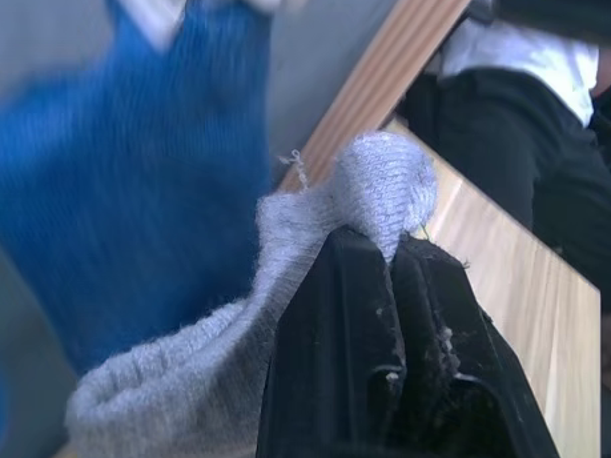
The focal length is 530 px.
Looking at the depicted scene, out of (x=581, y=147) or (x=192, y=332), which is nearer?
(x=192, y=332)

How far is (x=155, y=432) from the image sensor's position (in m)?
0.086

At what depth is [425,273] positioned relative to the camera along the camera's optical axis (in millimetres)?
77

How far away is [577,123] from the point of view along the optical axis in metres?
0.935

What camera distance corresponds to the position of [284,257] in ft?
0.328

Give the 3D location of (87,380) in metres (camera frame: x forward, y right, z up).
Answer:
(0.095, -0.038, -0.027)

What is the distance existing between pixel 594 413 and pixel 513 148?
1.914ft

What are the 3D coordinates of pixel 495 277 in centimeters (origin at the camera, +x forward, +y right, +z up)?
(40.5, 14.9, -3.8)

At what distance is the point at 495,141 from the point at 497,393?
0.857 m

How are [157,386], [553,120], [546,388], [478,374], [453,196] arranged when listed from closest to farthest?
[478,374]
[157,386]
[546,388]
[453,196]
[553,120]

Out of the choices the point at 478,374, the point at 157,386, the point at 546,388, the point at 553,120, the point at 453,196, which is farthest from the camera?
the point at 553,120

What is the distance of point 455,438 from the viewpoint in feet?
0.203

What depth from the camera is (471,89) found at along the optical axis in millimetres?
906

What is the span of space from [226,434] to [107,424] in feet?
0.063

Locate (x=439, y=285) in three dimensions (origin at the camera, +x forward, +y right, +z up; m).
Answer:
(0.075, 0.019, -0.008)

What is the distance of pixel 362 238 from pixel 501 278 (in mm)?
353

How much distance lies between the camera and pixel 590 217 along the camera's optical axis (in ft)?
2.962

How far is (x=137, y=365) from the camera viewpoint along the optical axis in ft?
0.307

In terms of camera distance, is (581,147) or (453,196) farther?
(581,147)

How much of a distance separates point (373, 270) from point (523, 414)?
0.027 m

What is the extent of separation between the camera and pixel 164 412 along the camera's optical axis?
0.086m

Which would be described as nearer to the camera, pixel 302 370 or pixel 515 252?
pixel 302 370

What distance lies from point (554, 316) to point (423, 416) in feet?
1.257
